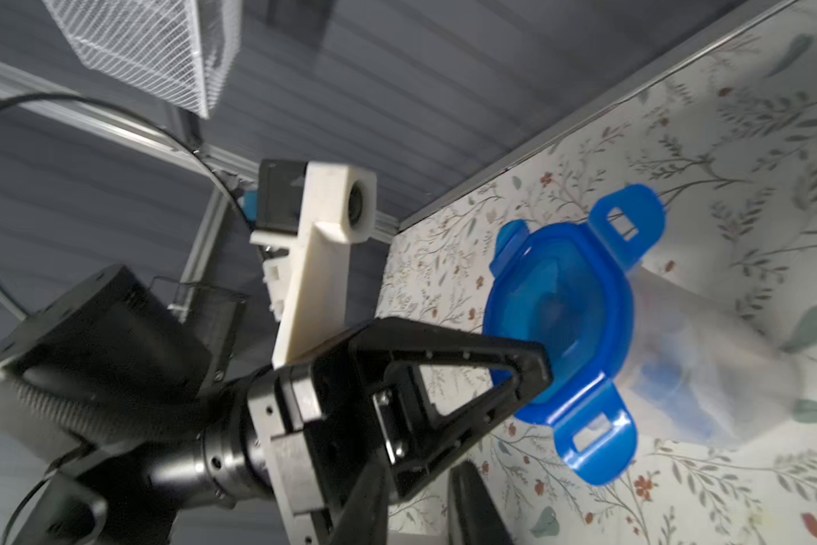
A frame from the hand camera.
[request] How much do the fingers need to go left or right to get in line with the blue clip lid at [564, 330]?
a. right 5.8cm
b. left 5.8cm
[reply] a
[request] how far till the fingertips are even with the blue clip lid at [564, 330]
a. 4.4cm
b. 7.1cm
[reply] b
